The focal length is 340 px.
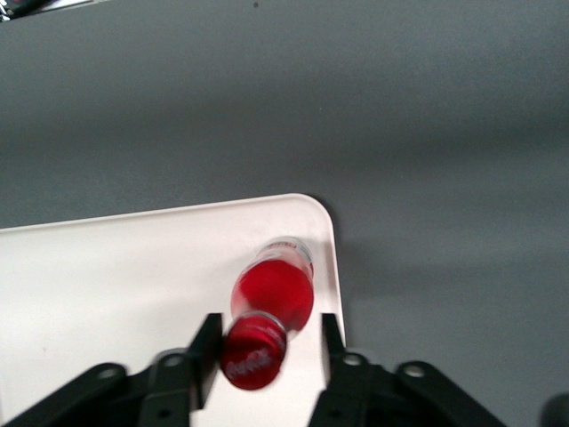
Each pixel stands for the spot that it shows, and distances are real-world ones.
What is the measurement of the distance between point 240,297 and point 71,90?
282 millimetres

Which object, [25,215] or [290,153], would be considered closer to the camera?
[290,153]

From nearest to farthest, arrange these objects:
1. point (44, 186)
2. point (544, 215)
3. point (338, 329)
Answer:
point (338, 329) → point (544, 215) → point (44, 186)

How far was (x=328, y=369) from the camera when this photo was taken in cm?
11.7

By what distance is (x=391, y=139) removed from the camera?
30.6cm

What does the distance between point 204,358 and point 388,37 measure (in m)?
0.298

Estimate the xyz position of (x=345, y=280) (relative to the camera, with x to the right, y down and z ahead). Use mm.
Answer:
(53, 62, 318)

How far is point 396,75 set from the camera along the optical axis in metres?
0.302

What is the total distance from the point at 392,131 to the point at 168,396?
0.919ft

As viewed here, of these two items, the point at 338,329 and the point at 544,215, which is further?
the point at 544,215

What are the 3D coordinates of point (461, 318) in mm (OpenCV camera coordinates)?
(159, 95, 312)

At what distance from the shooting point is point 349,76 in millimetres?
305

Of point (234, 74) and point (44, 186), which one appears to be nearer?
point (234, 74)

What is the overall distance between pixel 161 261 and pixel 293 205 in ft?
0.455

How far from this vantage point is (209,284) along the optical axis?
32.6 centimetres

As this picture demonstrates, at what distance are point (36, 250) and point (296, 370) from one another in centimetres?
28.2

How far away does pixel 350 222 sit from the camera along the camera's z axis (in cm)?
31.4

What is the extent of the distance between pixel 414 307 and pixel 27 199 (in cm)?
38.9

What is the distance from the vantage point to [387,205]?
311mm

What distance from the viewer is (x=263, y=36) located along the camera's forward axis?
308 mm

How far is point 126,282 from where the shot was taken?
33.3 centimetres

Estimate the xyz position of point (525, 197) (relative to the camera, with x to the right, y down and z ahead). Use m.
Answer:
(0.210, -0.015, 0.301)

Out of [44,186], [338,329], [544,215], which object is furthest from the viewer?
[44,186]
